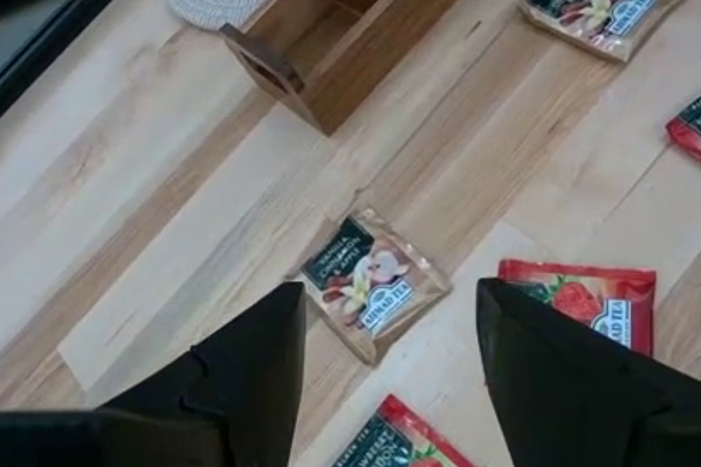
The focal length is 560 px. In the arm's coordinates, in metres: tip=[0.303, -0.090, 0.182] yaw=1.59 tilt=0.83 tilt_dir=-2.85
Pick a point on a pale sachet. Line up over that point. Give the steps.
Pale sachet: at (373, 278)
Spot straight below the gripper: (477, 409)
Offset right in the picture ≈ -0.050 m
Offset up in the picture ≈ 0.071 m
Picture right, in the arm's axes = (cos(yaw), sin(yaw)) = (cos(1.59), sin(1.59)) = (-0.019, 1.000)
Picture up, in the arm's axes = (-sin(yaw), cos(yaw)) = (-1.000, -0.019)
Move = offset right · picture right + offset up · picture up = -0.050 · (-0.019, 1.000) + 0.071 · (-1.000, -0.019) = (-0.070, -0.051) m
Goal = tip + move = (0.303, -0.090) + (-0.070, -0.051) = (0.233, -0.141) m
Distance to move = √((-0.070)² + (-0.051)²) = 0.087 m
Lined up already (within 0.02 m)? 0.087 ≥ 0.02, so no
